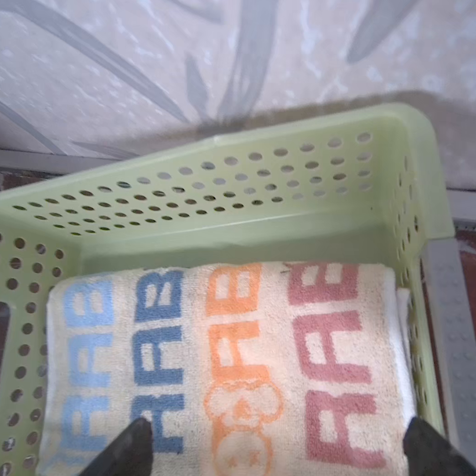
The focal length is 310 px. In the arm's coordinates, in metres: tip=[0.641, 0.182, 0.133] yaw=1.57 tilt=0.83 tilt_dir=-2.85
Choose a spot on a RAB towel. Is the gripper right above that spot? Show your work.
RAB towel: pixel (256, 359)
Going straight down, the gripper lands at: (316, 401)
Error right in the image ≈ -0.036 m
Error up in the image ≈ 0.021 m
Image right, in the arm's axes = (cos(yaw), sin(yaw)) = (cos(1.57), sin(1.57)) = (0.001, 1.000)
Image up, in the arm's axes = (-sin(yaw), cos(yaw)) = (-1.000, 0.001)
Move = error right * image right + error up * image up = -0.036 * (0.001, 1.000) + 0.021 * (-1.000, 0.001) = (-0.021, -0.036) m
Goal = tip + move = (0.641, 0.182) + (-0.021, -0.036) = (0.620, 0.146) m
Length of the move = sqrt((-0.021)^2 + (-0.036)^2) = 0.042 m
Lined up (within 0.02 m)? 0.042 >= 0.02, so no
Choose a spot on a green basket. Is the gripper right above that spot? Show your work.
Green basket: pixel (320, 188)
Going straight down, the gripper lands at: (316, 401)
Error right in the image ≈ 0.009 m
Error up in the image ≈ 0.120 m
Image right, in the arm's axes = (cos(yaw), sin(yaw)) = (cos(1.57), sin(1.57)) = (0.001, 1.000)
Image up, in the arm's axes = (-sin(yaw), cos(yaw)) = (-1.000, 0.001)
Move = error right * image right + error up * image up = 0.009 * (0.001, 1.000) + 0.120 * (-1.000, 0.001) = (-0.120, 0.009) m
Goal = tip + move = (0.641, 0.182) + (-0.120, 0.009) = (0.521, 0.191) m
Length of the move = sqrt((-0.120)^2 + 0.009^2) = 0.120 m
Lined up (within 0.02 m)? 0.120 >= 0.02, so no
